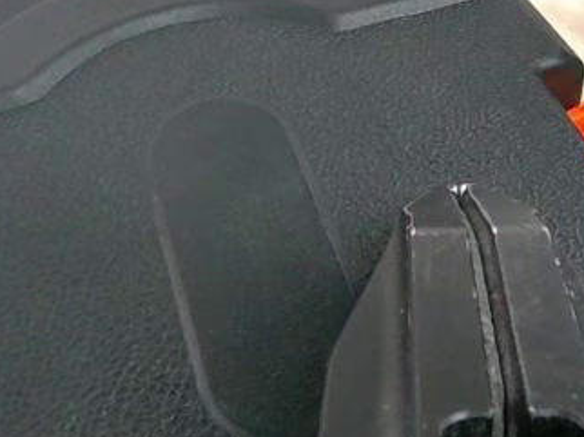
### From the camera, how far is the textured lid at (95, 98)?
12.0 centimeters.

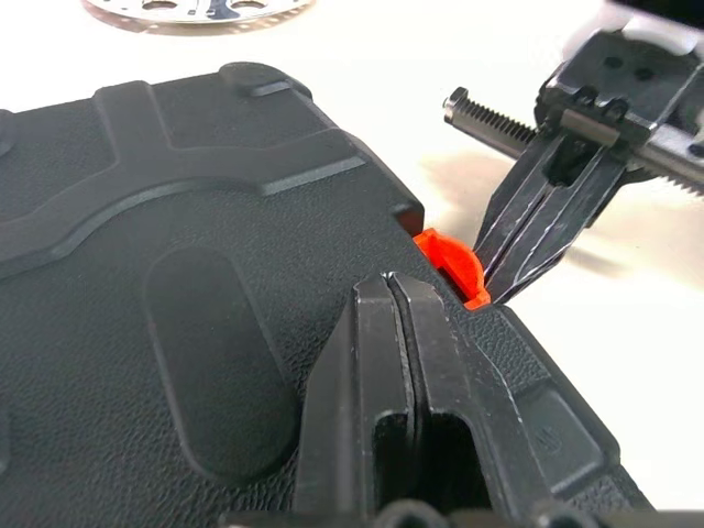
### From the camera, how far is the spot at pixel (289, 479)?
7.7 centimeters.

